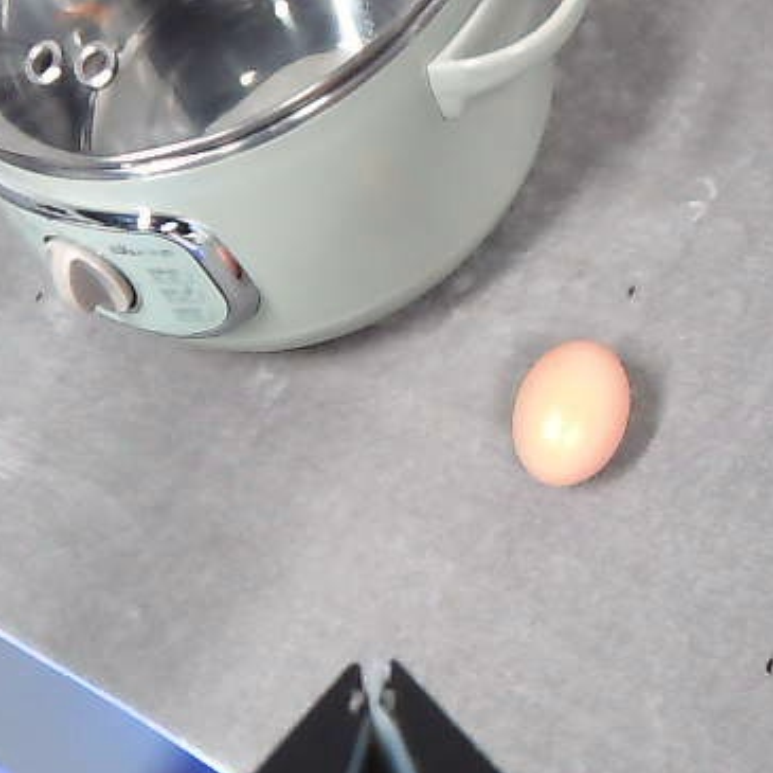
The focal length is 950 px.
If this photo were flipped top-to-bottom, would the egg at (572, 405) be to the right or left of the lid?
Right.
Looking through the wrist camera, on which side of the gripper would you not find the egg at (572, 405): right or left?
Left.
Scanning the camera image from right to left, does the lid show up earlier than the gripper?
No.
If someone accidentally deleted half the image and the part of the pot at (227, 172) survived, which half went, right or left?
Right.
